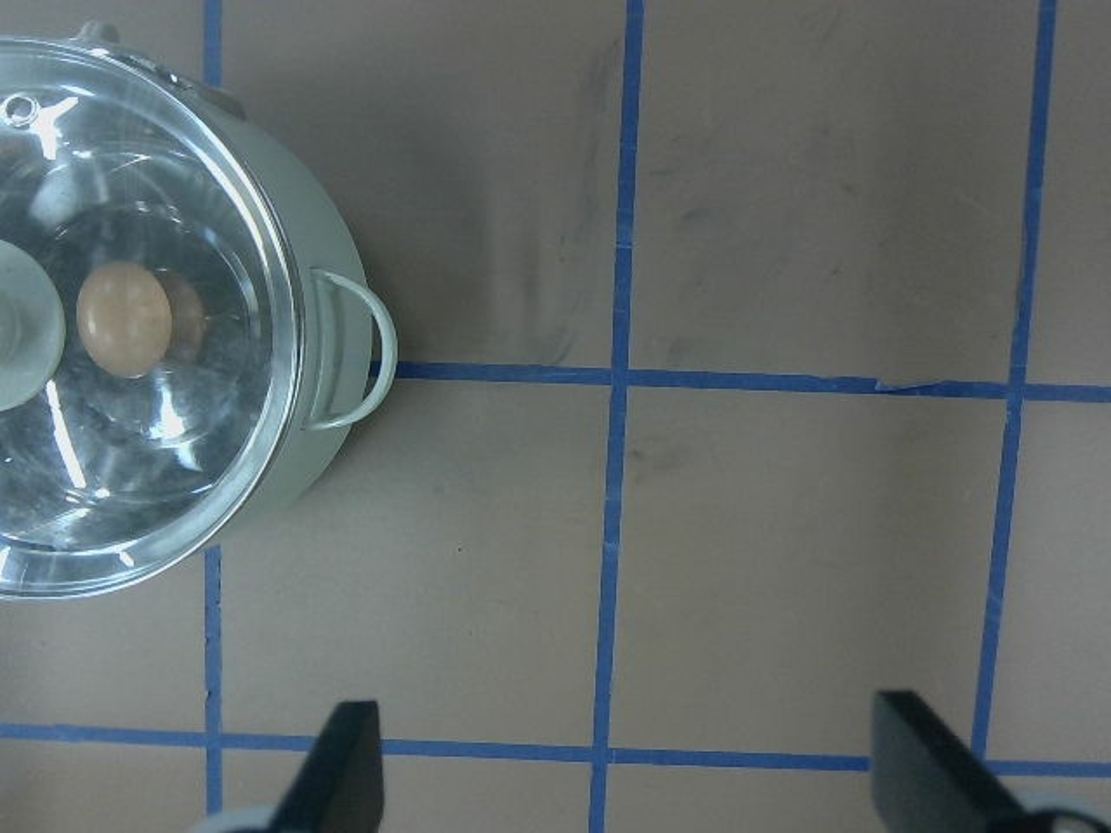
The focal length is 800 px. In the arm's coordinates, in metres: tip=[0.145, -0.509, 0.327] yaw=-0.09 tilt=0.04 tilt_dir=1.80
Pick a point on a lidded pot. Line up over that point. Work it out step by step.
Lidded pot: at (287, 486)
Spot straight below the gripper: (588, 484)
Error right in the image ≈ -0.149 m
Error up in the image ≈ 0.014 m
Image right, in the arm's axes = (cos(yaw), sin(yaw)) = (cos(-0.09), sin(-0.09)) = (0.996, -0.090)
Image up, in the arm's axes = (-sin(yaw), cos(yaw)) = (0.090, 0.996)
Move = error right × image right + error up × image up = -0.149 × (0.996, -0.090) + 0.014 × (0.090, 0.996) = (-0.147, 0.027) m
New position = tip + move = (0.145, -0.509) + (-0.147, 0.027) = (-0.002, -0.482) m
Length of the move = √((-0.147)² + 0.027²) = 0.149 m
Lined up before moving (within 0.02 m)? 0.149 ≥ 0.02, so no
